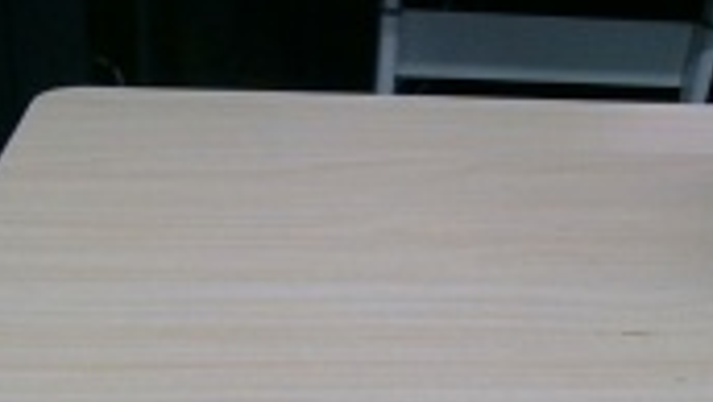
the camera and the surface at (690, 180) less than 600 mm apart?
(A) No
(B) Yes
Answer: (B) Yes
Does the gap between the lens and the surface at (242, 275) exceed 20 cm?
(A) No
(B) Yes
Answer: (B) Yes
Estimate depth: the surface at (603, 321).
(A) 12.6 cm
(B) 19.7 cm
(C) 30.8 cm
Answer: (C) 30.8 cm
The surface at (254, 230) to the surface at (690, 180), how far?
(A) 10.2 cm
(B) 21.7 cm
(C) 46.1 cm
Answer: (B) 21.7 cm
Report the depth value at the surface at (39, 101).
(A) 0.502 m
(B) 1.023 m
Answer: (A) 0.502 m
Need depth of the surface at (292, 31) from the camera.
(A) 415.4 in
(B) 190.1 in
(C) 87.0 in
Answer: (C) 87.0 in
